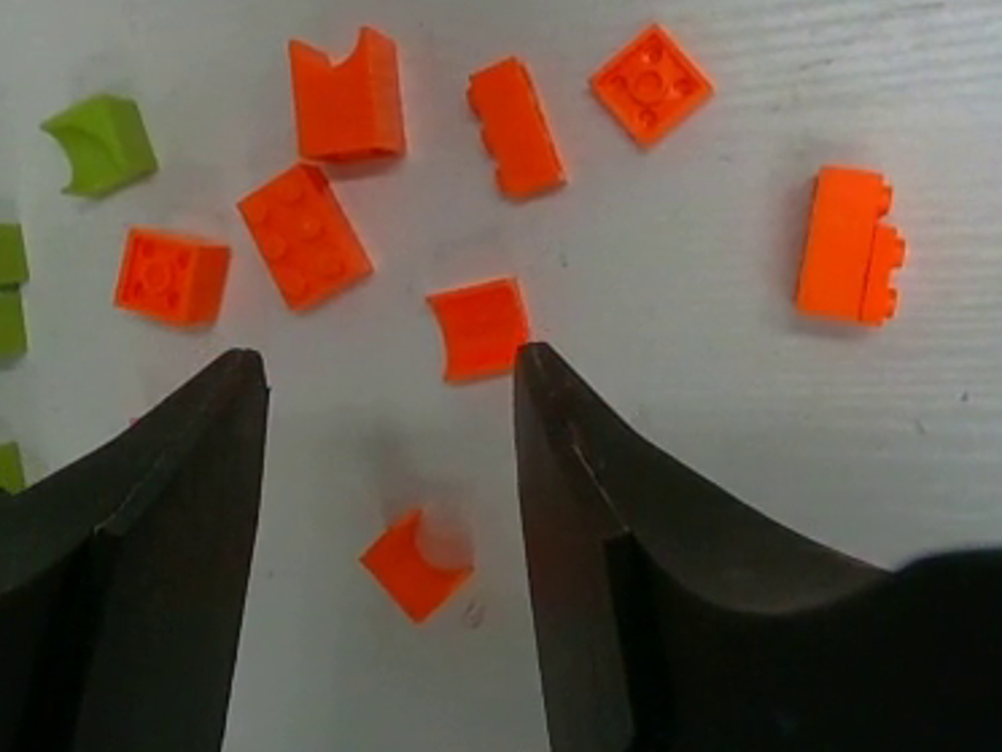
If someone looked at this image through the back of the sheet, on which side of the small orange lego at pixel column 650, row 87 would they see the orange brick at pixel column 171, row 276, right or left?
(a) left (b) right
b

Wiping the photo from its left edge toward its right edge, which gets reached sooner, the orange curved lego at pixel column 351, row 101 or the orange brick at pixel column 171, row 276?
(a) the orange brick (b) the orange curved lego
a

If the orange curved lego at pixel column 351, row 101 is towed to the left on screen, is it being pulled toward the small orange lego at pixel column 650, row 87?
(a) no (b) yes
a

